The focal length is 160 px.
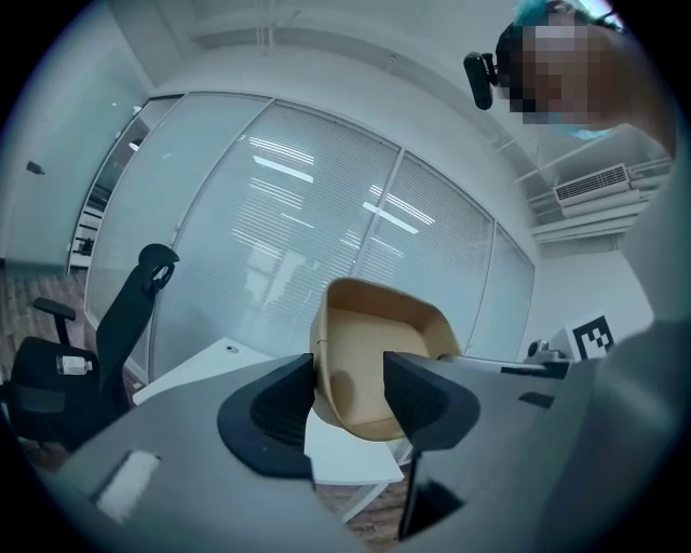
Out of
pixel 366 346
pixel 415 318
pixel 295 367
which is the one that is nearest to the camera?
pixel 295 367

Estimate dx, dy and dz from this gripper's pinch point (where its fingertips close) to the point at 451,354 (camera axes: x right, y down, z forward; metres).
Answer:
(0.093, 0.022, 0.022)

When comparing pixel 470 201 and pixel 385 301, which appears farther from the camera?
pixel 470 201

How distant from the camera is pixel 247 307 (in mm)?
805

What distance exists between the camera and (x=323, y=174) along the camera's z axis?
35.86 inches

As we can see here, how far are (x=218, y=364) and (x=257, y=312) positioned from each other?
340 mm

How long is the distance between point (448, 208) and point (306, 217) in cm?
106.4

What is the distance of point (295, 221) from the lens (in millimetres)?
872

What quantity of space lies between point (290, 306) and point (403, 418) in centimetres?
86.1

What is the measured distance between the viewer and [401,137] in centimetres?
102.2

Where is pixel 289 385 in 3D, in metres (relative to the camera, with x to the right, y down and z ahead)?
(-0.025, 0.048, 0.062)

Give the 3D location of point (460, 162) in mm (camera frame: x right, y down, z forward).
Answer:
(1041, -1043, 1132)

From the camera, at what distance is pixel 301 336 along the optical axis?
0.863 m

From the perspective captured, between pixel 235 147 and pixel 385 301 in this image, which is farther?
pixel 235 147

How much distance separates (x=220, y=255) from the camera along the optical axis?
30.61 inches

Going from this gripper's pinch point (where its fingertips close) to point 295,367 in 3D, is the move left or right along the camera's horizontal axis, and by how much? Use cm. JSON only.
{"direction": "left", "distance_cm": 3.2}

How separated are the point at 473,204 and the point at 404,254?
0.923 meters

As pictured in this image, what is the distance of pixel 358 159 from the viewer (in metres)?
0.963

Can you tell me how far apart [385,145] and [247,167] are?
980mm

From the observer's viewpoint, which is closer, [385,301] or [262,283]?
[385,301]

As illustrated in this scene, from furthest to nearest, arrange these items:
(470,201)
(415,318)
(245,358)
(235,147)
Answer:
1. (470,201)
2. (235,147)
3. (245,358)
4. (415,318)

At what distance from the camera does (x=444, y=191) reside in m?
1.100

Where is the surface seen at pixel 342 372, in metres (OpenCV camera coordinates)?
(-0.003, 0.073, 0.113)

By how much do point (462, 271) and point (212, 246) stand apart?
1.687 m

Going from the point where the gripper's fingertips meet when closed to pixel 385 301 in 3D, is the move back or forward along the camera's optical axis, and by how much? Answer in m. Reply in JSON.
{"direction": "forward", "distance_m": 0.030}

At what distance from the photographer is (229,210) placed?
0.790m

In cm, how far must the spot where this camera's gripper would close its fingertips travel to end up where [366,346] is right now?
2.0
